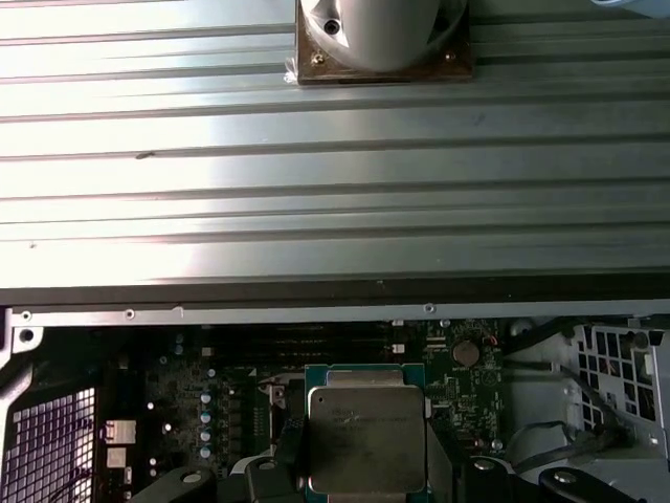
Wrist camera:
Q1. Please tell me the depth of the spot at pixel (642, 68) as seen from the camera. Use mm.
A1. 373

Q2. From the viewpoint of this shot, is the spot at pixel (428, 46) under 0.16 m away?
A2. no

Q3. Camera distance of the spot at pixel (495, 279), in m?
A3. 0.187

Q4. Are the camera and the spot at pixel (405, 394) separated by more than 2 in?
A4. yes

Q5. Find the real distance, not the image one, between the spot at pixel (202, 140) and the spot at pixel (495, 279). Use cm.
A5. 29.9

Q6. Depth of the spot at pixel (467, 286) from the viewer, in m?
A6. 0.187

